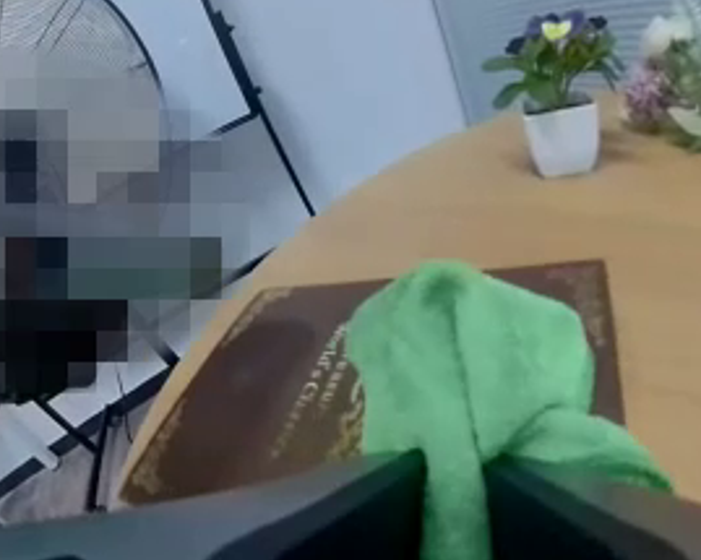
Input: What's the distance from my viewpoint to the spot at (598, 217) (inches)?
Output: 10.2 inches
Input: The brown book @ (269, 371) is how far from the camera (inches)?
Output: 8.2 inches
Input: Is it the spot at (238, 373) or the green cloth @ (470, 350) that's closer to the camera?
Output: the green cloth @ (470, 350)
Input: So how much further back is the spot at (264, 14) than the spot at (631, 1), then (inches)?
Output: 27.7 inches
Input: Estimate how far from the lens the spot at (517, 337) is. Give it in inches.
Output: 4.3 inches
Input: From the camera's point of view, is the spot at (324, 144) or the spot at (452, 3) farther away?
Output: the spot at (324, 144)
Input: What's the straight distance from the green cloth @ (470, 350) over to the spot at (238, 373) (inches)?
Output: 5.8 inches
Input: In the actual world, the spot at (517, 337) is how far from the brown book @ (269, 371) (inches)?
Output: 5.4 inches
